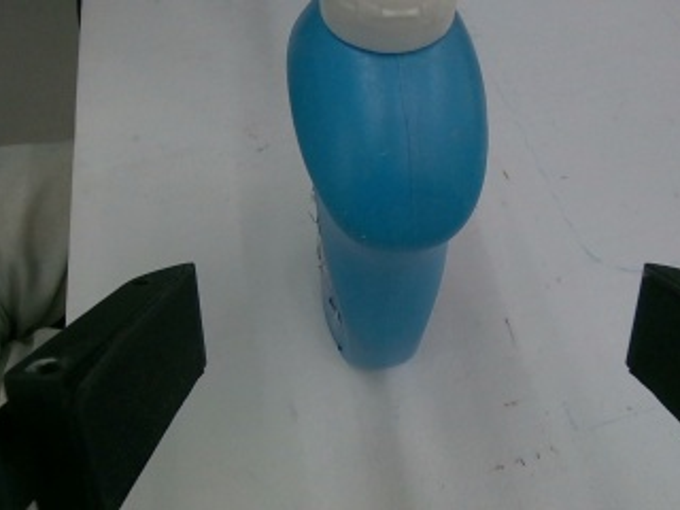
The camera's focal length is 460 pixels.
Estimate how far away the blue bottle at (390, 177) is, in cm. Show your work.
True size ≈ 4.5 cm
Opposite edges: (312, 189), (485, 164)
Size in the image = √((485 − 312)² + (189 − 164)²) = 175 px
Depth = focal length × true size ÷ size in the image = 460 × 4.5 ÷ 175 = 11.8 cm
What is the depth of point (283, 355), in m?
0.25
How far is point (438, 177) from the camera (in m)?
0.11
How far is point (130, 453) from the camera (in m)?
0.07
